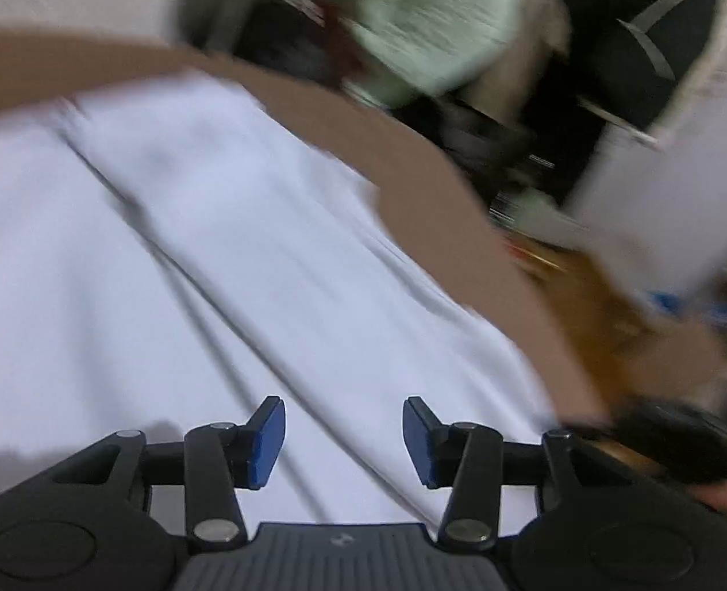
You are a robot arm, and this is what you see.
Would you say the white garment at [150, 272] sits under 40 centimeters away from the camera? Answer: Yes
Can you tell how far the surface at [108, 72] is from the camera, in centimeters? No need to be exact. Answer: 31 centimeters
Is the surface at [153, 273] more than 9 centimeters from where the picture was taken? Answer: Yes
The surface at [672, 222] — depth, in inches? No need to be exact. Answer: 99 inches
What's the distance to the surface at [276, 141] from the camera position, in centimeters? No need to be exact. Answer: 37 centimeters
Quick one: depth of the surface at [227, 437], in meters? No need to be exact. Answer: 0.10 meters
